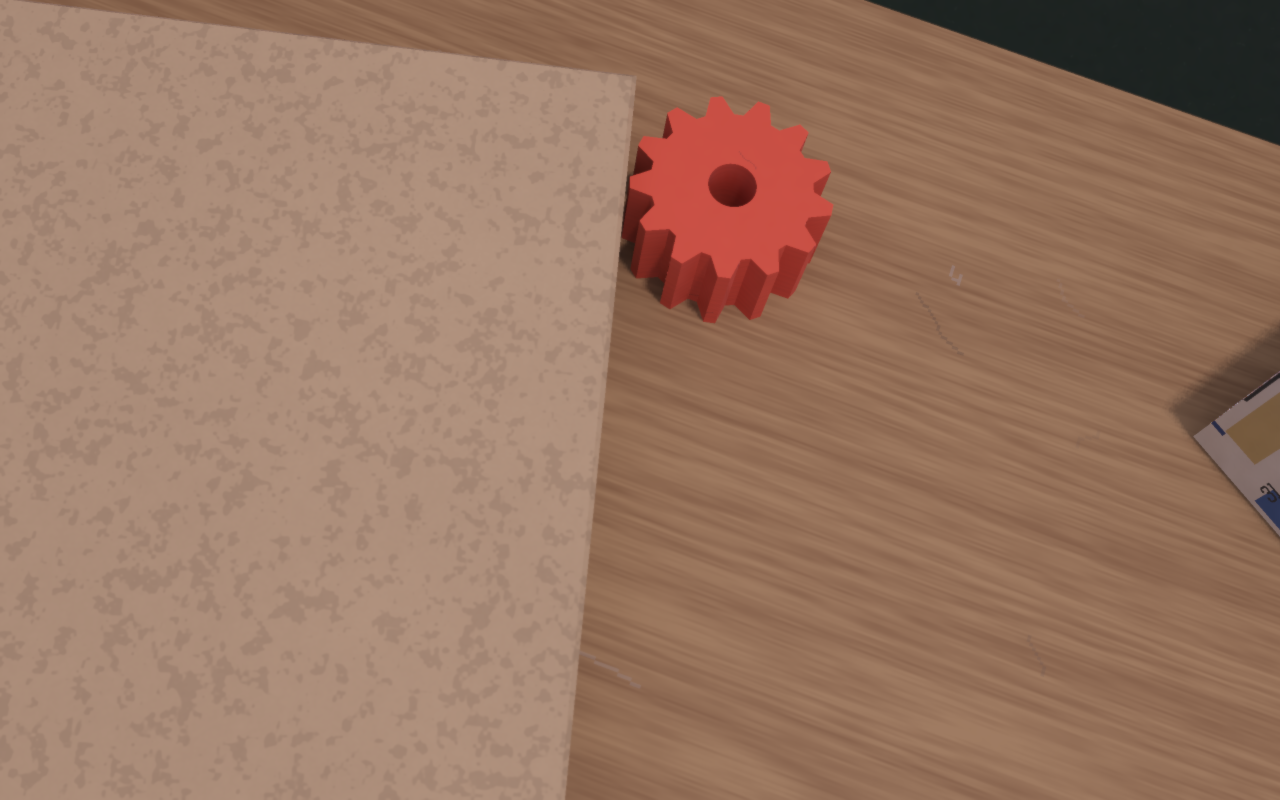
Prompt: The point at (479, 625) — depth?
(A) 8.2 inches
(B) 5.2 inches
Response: (A)

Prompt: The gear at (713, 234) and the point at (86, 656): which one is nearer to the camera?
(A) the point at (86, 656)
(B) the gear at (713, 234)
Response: (A)

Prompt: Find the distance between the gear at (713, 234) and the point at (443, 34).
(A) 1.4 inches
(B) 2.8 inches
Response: (B)

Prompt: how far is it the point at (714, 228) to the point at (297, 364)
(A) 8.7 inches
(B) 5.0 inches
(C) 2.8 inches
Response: (C)

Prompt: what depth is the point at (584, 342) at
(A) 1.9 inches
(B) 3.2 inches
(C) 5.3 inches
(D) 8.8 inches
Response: (D)

